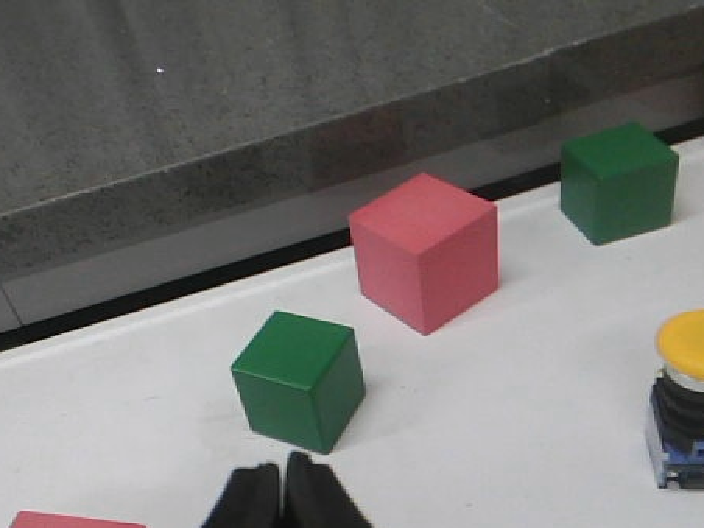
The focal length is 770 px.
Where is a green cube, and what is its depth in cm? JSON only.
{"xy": [298, 373], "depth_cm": 37.3}
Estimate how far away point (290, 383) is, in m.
0.370
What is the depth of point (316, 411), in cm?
37.5
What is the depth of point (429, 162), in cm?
48.5
